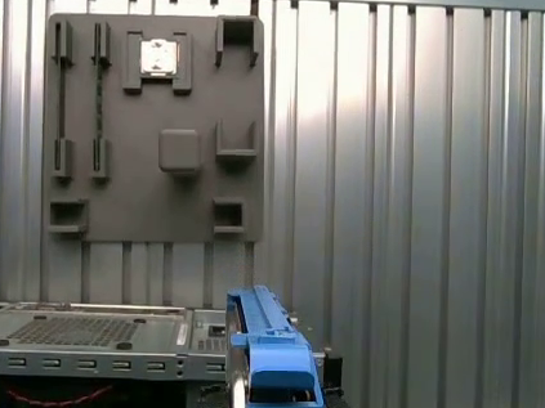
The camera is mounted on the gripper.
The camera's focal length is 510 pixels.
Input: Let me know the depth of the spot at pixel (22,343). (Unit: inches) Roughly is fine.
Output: 13 inches
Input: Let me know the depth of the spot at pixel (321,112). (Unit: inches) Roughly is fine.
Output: 20 inches
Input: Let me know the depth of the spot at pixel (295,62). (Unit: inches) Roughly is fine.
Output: 20 inches
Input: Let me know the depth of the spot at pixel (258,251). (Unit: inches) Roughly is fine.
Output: 20 inches
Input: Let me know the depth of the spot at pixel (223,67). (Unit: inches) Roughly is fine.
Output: 19 inches
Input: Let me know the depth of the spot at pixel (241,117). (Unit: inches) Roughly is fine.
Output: 19 inches
